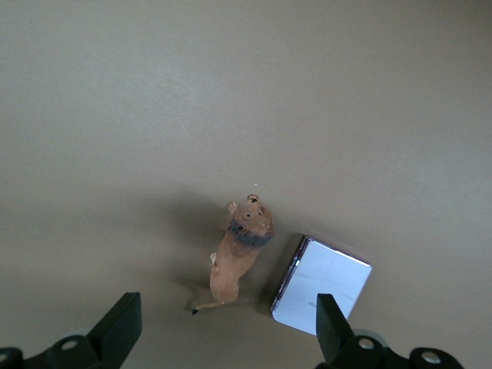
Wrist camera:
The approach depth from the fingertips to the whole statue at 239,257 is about 6.3 centimetres.
